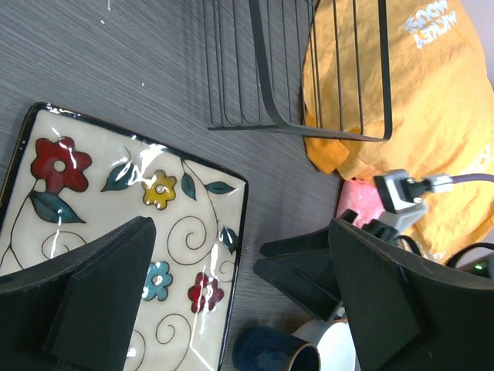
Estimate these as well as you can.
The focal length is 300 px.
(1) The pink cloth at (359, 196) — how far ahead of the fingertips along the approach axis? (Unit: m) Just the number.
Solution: 0.231
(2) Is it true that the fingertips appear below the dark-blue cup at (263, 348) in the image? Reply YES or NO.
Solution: NO
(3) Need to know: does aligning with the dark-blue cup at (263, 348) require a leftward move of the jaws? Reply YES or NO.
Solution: NO
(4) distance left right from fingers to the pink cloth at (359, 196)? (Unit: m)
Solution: 0.194 to the right
